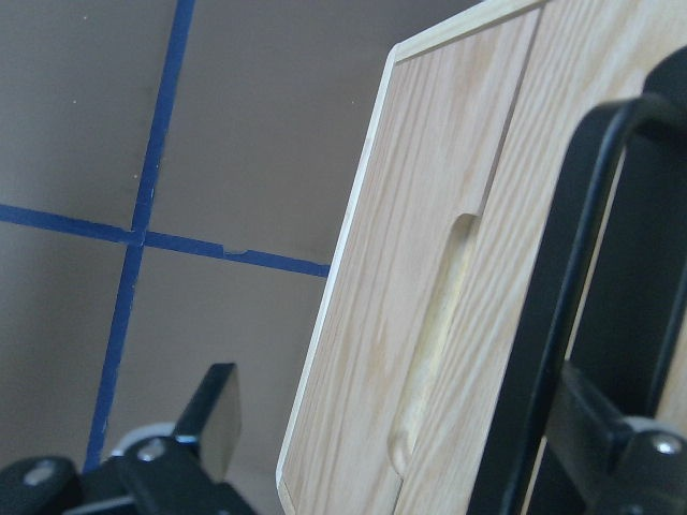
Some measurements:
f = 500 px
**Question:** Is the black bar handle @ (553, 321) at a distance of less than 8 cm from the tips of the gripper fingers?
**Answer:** yes

